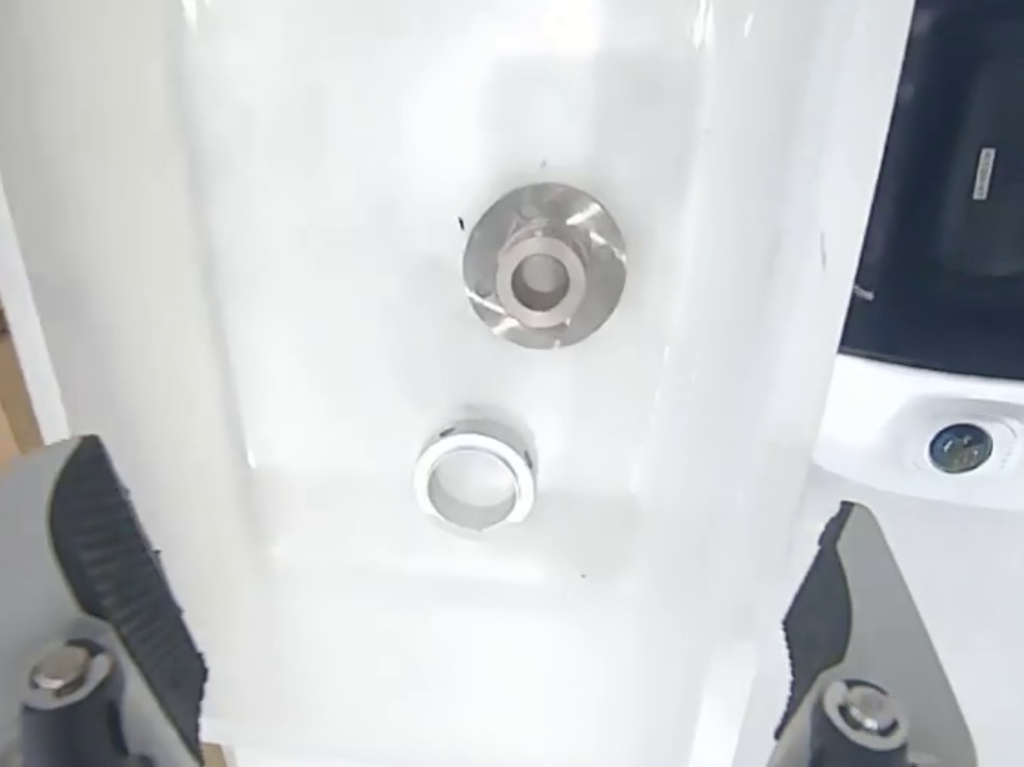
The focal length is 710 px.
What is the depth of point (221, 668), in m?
0.373
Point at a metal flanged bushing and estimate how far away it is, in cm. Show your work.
Position in the image: (544, 265)
Edge pixels: (463, 265), (624, 265)
Size in the image = 624 - 463 = 161 px
Physical size ≈ 5.5 cm
Distance from the camera = focal length × physical size / size in the image = 710 × 5.5 / 161 = 24.3 cm
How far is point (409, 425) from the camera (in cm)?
28.9
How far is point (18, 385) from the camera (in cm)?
24.2
